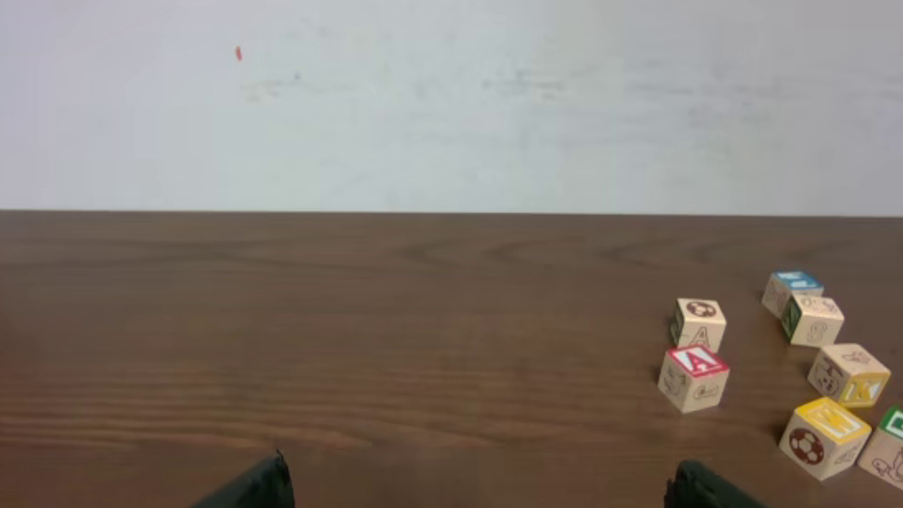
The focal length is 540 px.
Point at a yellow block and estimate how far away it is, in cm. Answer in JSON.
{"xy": [824, 436], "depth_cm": 29.2}
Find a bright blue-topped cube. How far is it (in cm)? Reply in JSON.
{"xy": [791, 292], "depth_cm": 41.5}
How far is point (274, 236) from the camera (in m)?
0.55
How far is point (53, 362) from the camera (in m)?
0.38
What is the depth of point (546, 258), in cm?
51.9
